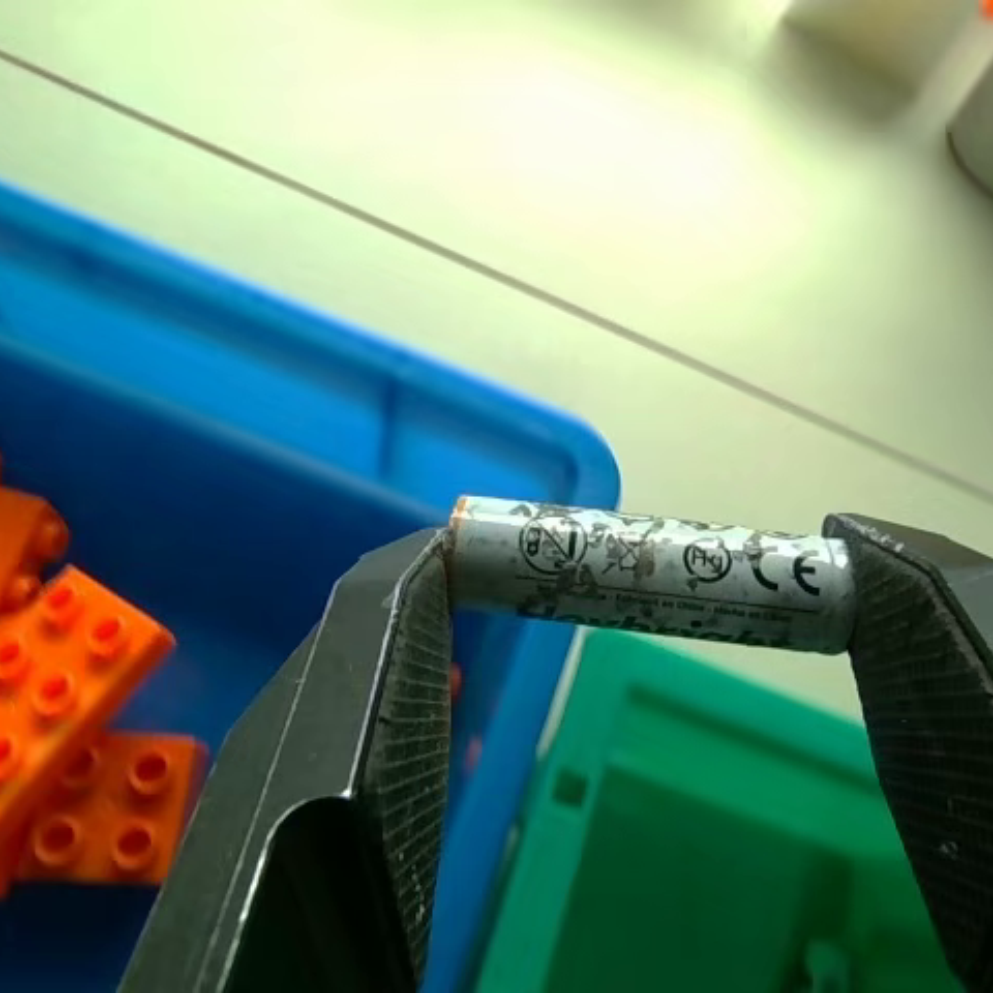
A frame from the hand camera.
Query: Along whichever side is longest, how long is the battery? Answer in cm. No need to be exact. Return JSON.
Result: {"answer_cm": 5}
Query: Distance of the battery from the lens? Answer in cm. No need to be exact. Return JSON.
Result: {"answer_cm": 9}
